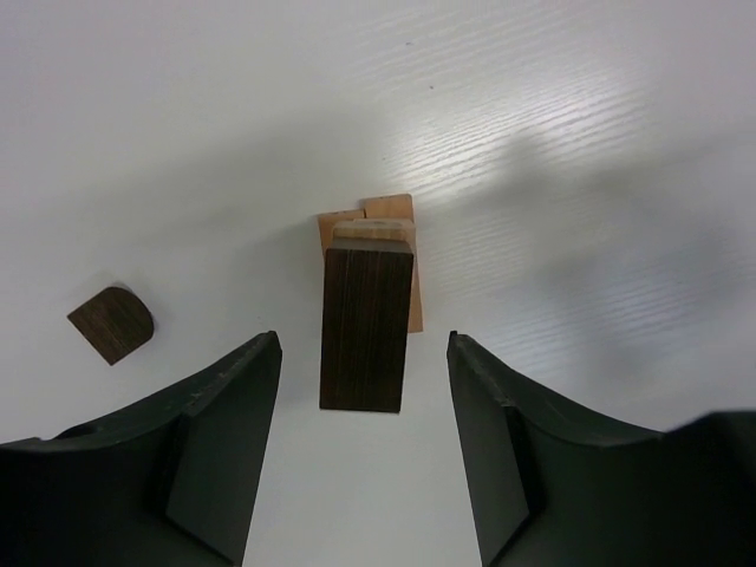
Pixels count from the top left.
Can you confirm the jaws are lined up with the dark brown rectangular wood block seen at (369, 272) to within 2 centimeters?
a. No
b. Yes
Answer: b. Yes
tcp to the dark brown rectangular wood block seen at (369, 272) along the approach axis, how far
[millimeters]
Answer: 21 millimeters.
